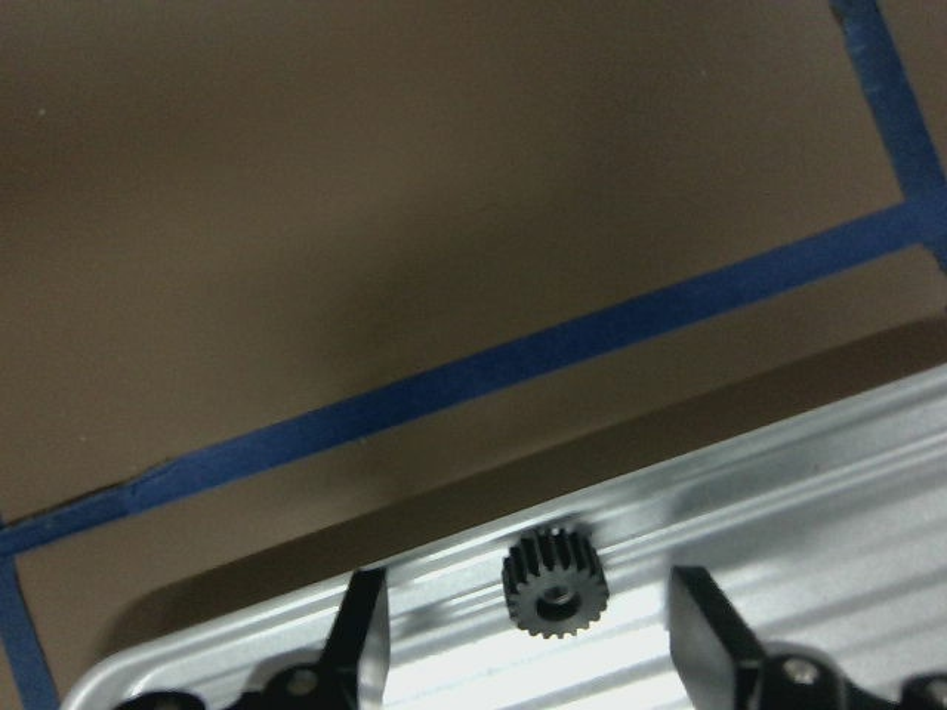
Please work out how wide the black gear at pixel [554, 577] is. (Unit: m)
Just about 0.020 m.

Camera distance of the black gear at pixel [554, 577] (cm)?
Roughly 14.1 cm.

